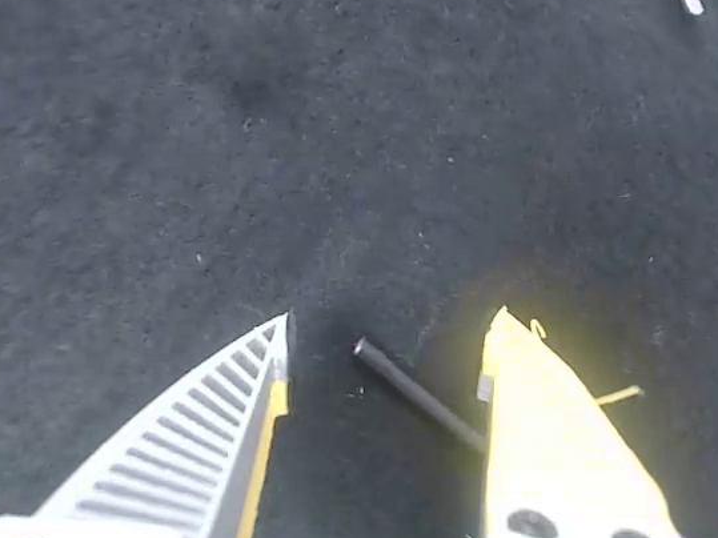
Relative to point (49, 113), how far back does point (704, 24) sit?
(A) 3 cm
(B) 20 cm
(C) 6 cm
(D) 11 cm
(A)
From where this photo was taken, how far away is point (316, 393)?
(A) 14 cm
(B) 48 cm
(C) 26 cm
(D) 86 cm
(A)
Say how far point (398, 196) is from point (584, 265).
(A) 11 cm
(B) 5 cm
(C) 23 cm
(B)
Is point (584, 265) at less than 10 cm from the camera?
(A) Yes
(B) No
(B)
